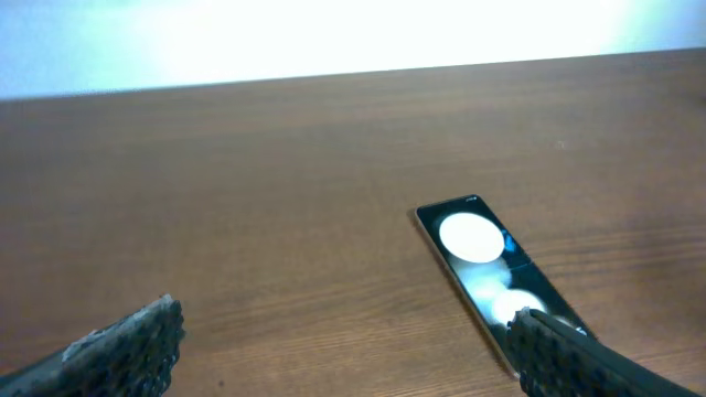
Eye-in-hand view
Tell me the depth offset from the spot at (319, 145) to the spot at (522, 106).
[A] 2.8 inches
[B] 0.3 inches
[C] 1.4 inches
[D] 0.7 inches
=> [A]
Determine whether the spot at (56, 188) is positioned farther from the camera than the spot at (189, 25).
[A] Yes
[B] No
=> [B]
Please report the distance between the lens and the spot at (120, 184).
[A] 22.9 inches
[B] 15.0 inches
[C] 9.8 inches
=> [B]
